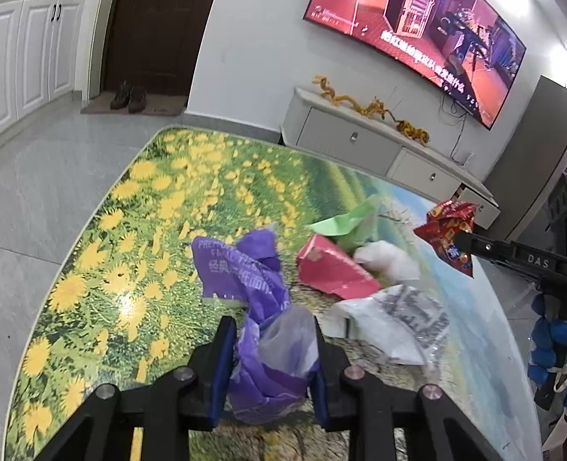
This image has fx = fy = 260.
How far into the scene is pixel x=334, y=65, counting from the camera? Its depth is about 1.30m.
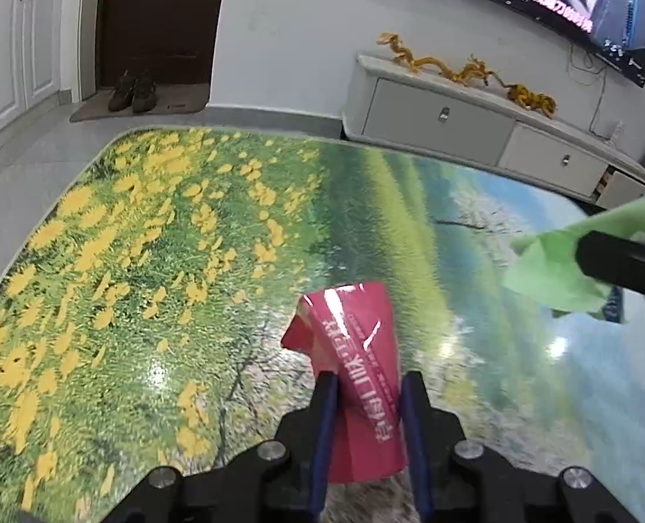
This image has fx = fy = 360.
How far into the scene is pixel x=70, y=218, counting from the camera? Its depth is about 0.23m.
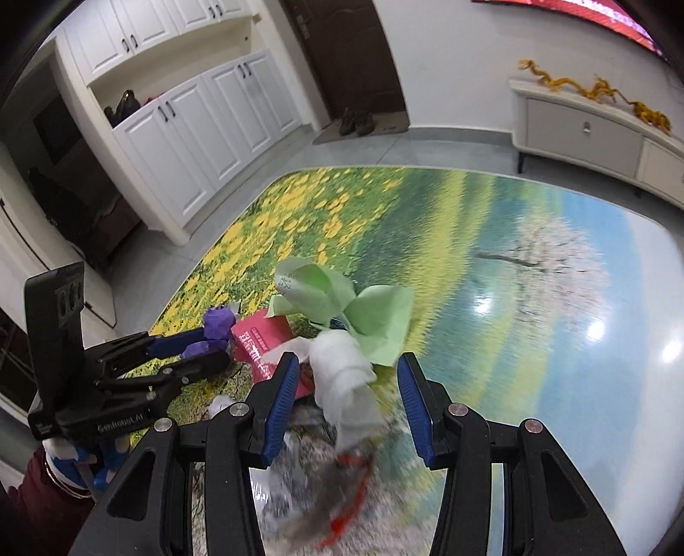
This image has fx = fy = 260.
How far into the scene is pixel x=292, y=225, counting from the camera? Its depth is about 0.29m.
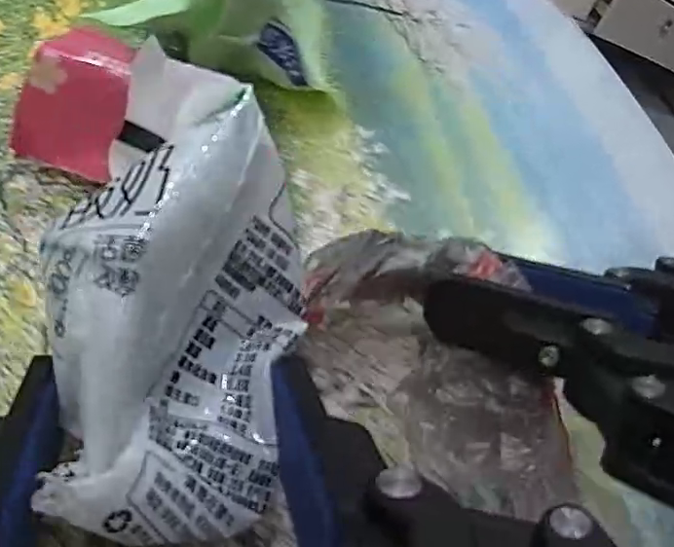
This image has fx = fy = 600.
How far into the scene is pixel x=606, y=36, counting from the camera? Its depth is about 1.64m.
